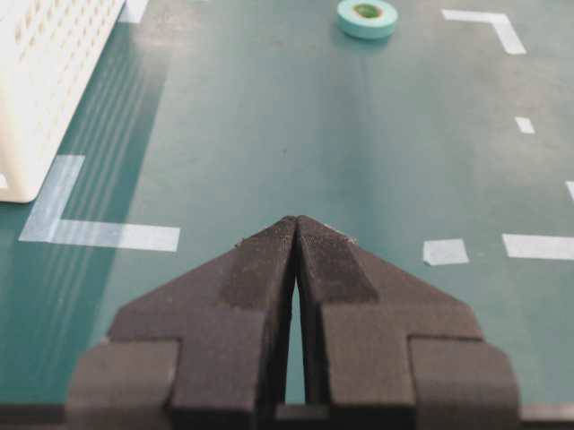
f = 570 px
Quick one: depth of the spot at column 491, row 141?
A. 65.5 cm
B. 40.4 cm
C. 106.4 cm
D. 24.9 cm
B
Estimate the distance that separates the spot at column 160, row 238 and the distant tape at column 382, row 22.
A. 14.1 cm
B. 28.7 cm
B
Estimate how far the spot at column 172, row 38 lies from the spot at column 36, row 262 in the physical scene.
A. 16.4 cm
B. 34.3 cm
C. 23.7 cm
C
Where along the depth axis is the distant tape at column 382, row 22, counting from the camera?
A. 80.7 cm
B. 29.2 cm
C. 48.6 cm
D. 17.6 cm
C
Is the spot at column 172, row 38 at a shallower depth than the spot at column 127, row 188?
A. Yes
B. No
B
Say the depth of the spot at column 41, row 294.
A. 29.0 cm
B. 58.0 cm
A
